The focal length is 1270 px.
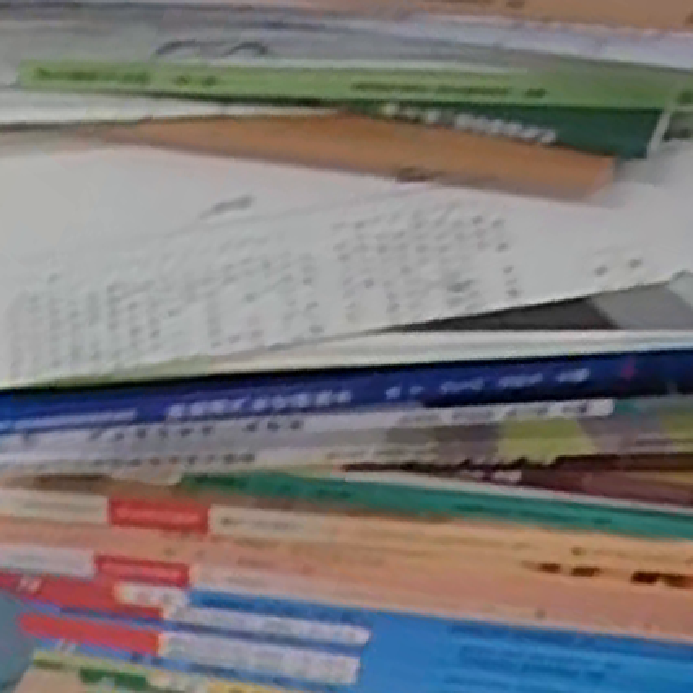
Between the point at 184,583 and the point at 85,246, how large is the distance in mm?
188

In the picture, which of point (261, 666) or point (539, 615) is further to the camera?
point (261, 666)

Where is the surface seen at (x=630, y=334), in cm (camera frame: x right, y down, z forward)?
(7.5, -0.3, 33.5)

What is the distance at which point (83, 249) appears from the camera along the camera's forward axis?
1.171 ft

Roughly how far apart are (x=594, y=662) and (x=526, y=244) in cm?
21.0

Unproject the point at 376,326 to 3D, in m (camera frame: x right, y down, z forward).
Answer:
(0.008, -0.006, 0.341)

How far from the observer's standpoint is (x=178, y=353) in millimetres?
345

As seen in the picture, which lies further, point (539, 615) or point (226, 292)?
point (539, 615)

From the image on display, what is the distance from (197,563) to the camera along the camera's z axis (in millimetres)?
492

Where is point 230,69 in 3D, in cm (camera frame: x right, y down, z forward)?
(-3.3, -7.9, 36.0)

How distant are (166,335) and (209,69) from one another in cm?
7.8

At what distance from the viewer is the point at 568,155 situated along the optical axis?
342 mm

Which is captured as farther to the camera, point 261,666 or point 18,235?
point 261,666

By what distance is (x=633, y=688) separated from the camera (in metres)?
0.490

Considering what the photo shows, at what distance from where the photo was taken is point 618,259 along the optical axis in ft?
1.110

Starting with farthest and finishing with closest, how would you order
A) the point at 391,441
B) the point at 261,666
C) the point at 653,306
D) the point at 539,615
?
1. the point at 261,666
2. the point at 539,615
3. the point at 391,441
4. the point at 653,306

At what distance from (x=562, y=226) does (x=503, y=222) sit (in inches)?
0.64

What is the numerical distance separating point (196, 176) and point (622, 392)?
0.492ft

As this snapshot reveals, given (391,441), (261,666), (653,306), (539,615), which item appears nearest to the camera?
(653,306)

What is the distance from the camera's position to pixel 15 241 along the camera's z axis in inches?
14.13

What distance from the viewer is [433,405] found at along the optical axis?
40.5cm

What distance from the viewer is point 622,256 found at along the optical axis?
0.338 metres

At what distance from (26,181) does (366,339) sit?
4.31 inches
